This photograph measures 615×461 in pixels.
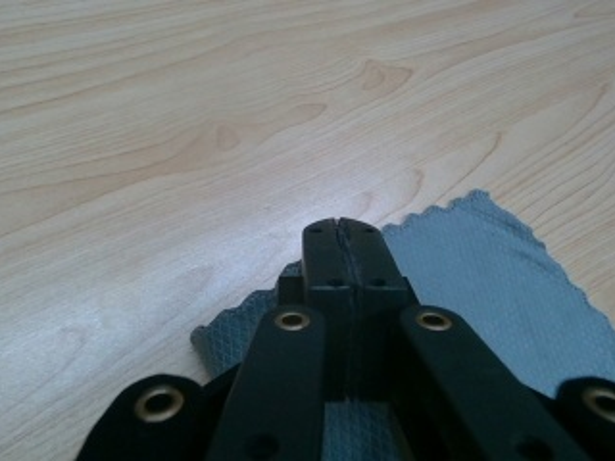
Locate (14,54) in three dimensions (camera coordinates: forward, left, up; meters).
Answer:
(0.199, 0.143, 0.086)

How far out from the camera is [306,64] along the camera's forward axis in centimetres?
23.7

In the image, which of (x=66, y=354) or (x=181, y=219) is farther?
(x=181, y=219)

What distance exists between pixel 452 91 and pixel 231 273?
0.579 feet

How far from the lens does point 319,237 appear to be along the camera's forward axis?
11.2 centimetres

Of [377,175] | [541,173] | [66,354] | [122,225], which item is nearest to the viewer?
[66,354]

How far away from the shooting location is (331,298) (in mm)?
85

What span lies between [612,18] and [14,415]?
17.82 inches

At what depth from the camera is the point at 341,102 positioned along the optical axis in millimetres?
228

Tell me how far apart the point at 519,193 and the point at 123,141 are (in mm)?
200

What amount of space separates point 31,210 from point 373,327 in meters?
0.149

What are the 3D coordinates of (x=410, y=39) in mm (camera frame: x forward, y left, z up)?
(268, -66, 122)

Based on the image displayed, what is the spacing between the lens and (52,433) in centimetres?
13.0

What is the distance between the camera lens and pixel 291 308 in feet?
0.260

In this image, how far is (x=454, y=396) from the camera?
57 mm

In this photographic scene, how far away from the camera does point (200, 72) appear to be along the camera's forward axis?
0.218 meters

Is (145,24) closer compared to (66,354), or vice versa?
(66,354)

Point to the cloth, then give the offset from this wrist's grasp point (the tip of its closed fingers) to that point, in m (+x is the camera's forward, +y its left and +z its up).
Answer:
[494, 289], offset (0.076, -0.078, -0.019)
